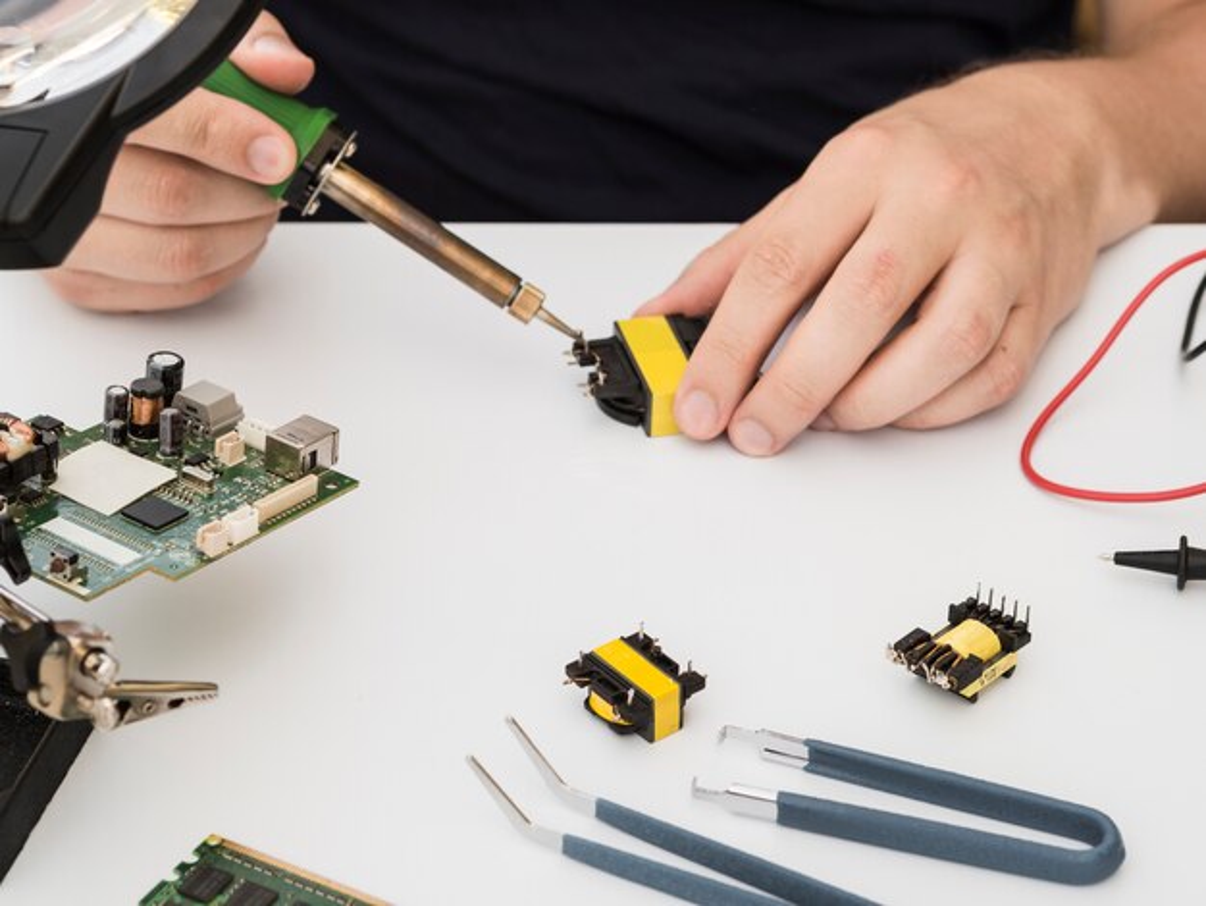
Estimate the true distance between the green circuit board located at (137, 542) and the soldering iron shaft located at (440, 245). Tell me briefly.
roughly 0.179 meters

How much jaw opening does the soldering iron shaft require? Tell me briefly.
Looks like 0.011 meters.

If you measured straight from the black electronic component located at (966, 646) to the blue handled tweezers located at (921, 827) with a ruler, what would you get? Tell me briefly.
About 0.068 meters, straight-line.

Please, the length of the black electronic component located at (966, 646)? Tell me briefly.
Looks like 0.038 meters.

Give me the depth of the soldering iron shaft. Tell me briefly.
The depth is 0.761 meters.

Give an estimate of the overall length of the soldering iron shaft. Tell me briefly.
About 0.094 meters, I think.

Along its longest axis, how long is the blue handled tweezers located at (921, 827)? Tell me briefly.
around 0.108 meters

